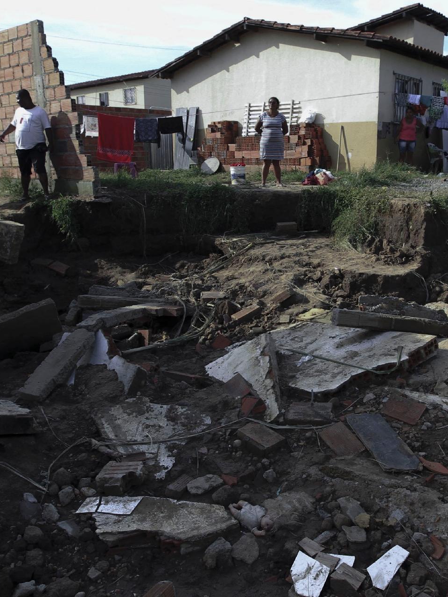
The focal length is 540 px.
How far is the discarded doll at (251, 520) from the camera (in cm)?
270.9
